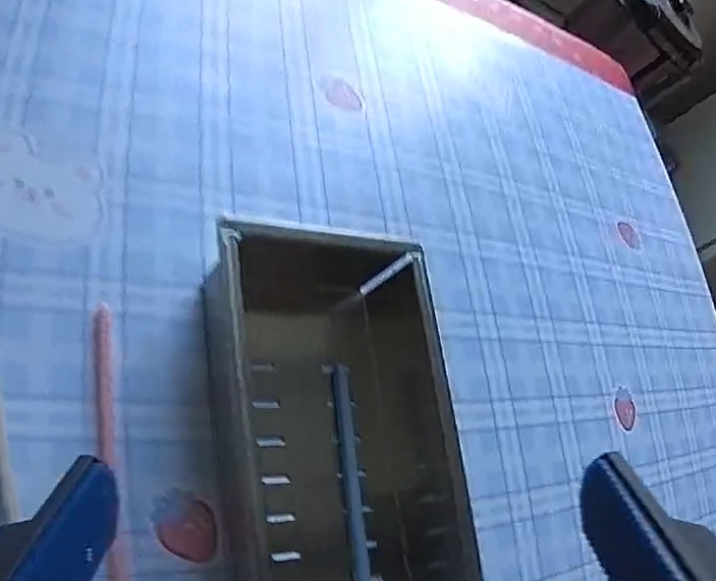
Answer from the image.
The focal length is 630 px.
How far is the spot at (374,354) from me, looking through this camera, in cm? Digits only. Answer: 29.4
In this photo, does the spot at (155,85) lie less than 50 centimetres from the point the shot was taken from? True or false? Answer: true
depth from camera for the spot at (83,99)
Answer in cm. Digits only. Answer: 26.3
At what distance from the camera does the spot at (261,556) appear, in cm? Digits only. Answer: 19.0
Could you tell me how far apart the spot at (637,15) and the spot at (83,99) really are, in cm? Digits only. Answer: 117.5
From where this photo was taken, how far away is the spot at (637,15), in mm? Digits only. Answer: 1091
